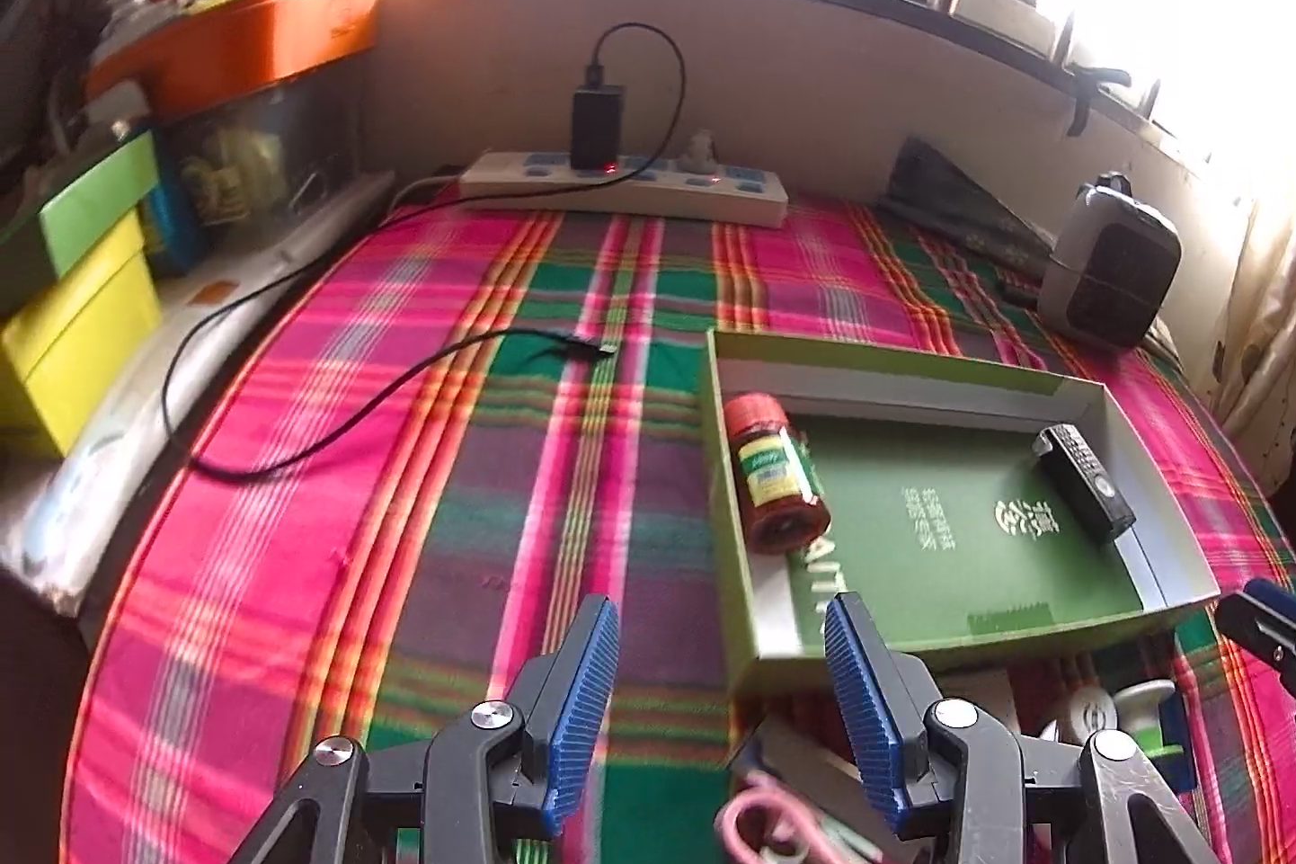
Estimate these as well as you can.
<question>Edge to edge, how wide is the red-capped jar?
a. 2.5 centimeters
b. 1.2 centimeters
c. 0.6 centimeters
d. 0.3 centimeters</question>
<answer>a</answer>
<question>Tell me the distance from the camera to the red-capped jar.
a. 8.9 centimeters
b. 77.4 centimeters
c. 37.7 centimeters
d. 18.4 centimeters</question>
<answer>d</answer>
